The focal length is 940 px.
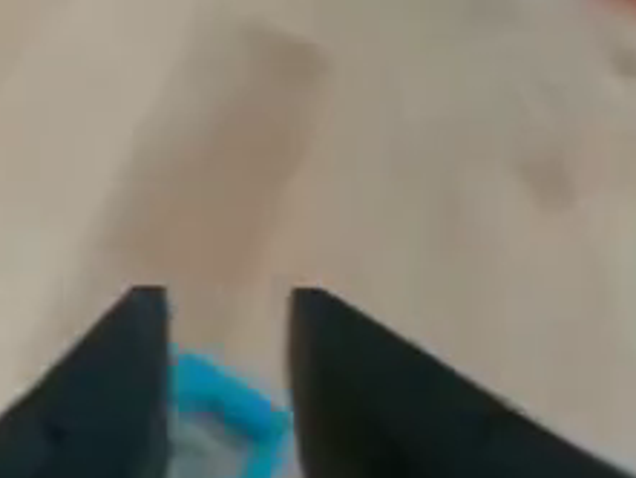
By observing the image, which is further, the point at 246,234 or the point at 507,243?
the point at 507,243

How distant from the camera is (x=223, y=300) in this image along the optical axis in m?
0.262

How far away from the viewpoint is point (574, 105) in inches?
14.39

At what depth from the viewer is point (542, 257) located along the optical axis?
31.5cm

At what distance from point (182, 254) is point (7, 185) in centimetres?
5.4

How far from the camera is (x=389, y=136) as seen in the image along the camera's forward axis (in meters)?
0.322

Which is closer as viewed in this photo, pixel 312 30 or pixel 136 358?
pixel 136 358

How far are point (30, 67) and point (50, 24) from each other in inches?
0.85

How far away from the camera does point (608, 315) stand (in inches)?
12.29

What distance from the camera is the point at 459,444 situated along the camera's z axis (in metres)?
0.073

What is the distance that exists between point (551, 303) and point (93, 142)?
14.9 cm

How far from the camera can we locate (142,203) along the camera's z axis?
0.270 meters

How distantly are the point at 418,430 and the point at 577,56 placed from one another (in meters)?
0.333

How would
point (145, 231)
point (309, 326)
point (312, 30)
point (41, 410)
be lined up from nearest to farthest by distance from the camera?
point (41, 410) < point (309, 326) < point (145, 231) < point (312, 30)

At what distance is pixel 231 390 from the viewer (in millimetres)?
237

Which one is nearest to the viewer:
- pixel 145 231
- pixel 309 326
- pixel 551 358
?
pixel 309 326

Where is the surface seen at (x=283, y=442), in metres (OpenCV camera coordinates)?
(-0.010, 0.051, 0.241)

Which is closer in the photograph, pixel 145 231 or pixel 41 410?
pixel 41 410

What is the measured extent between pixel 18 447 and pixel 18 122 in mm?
219

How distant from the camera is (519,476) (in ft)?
0.227

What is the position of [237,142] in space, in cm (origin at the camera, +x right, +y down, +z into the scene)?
(-2.6, -3.1, 29.6)

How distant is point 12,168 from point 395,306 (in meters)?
0.118

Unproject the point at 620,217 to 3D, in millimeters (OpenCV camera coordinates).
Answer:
(99, -8, 339)
